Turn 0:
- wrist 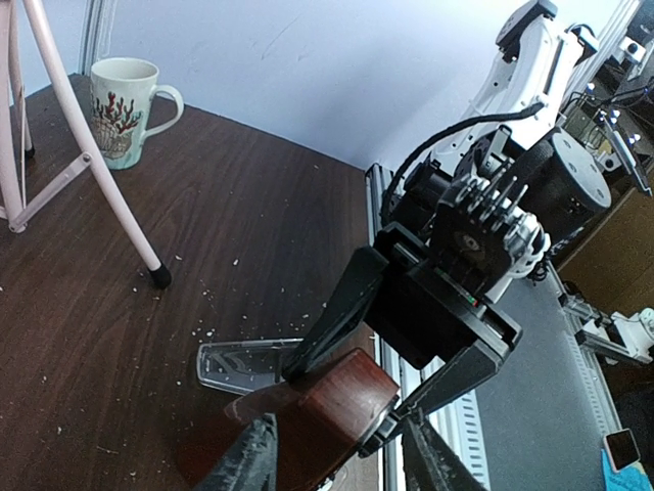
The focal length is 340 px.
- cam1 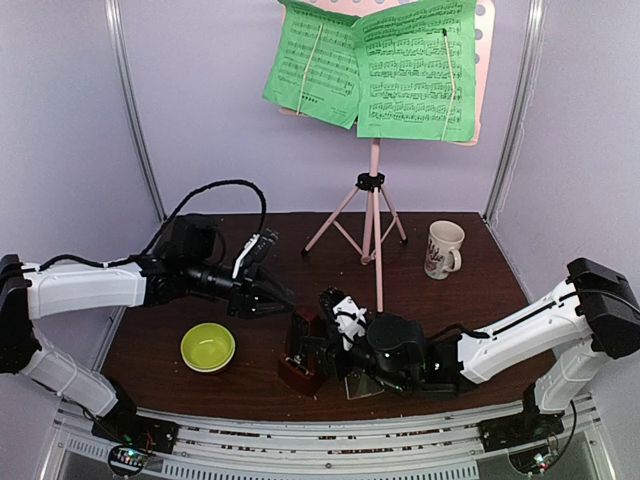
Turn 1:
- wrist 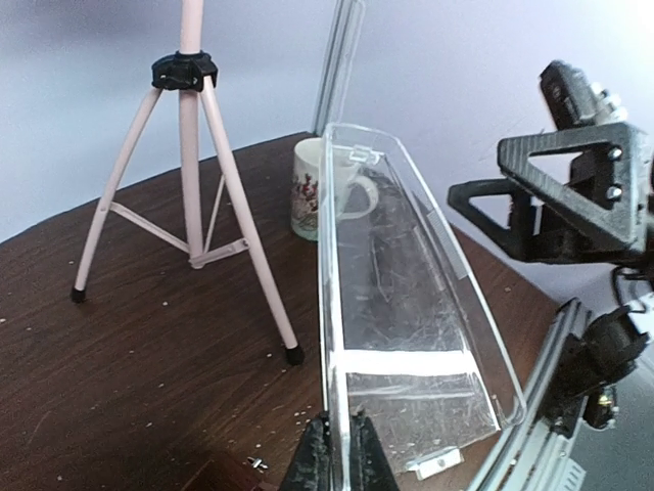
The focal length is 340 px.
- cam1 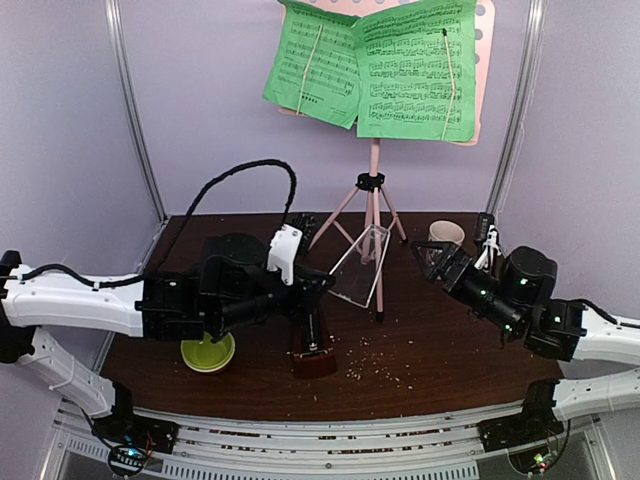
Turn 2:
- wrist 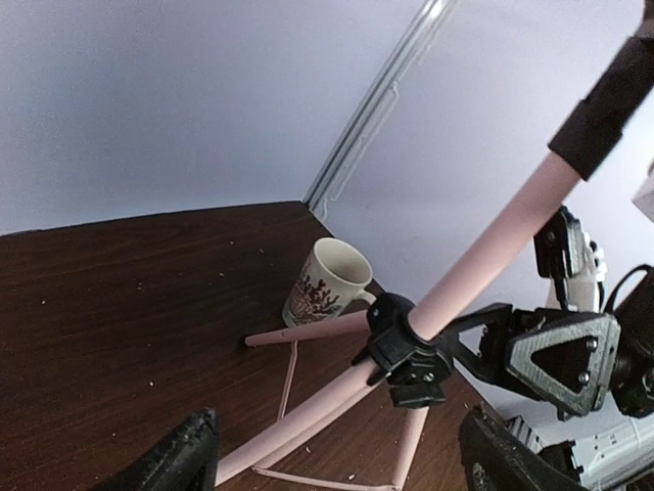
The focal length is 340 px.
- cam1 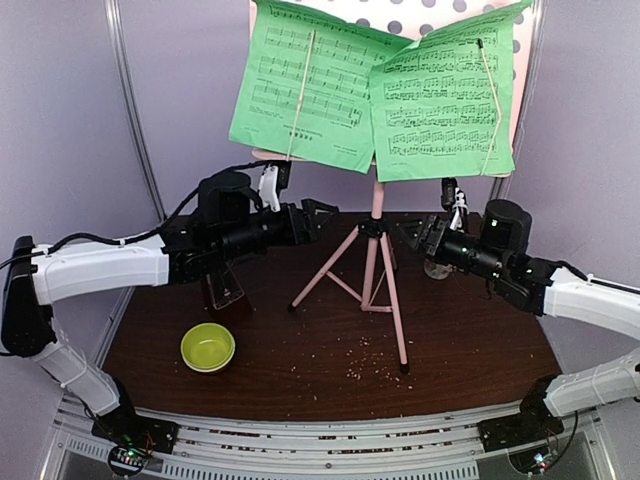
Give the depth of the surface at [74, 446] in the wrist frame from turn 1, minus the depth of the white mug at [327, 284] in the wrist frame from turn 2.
-21 centimetres
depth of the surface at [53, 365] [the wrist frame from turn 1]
30 centimetres
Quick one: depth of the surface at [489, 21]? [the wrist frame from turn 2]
55 centimetres
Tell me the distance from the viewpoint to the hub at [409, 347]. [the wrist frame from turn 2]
17 centimetres
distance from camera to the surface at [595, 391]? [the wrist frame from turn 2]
16 centimetres
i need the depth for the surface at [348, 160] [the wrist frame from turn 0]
76 centimetres
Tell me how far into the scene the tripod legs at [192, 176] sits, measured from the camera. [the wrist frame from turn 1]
33 centimetres
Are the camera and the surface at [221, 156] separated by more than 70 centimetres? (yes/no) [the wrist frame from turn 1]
no
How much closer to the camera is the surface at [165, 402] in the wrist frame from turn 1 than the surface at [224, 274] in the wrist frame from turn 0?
6 centimetres
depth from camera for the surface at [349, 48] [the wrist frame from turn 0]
59 centimetres
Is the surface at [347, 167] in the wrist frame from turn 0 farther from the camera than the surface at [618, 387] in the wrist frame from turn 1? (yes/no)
yes
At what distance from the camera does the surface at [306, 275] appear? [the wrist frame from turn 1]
49 centimetres
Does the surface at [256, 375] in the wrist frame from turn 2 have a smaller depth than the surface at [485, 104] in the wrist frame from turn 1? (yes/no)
yes
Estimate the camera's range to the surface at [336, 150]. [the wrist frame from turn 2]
79 centimetres
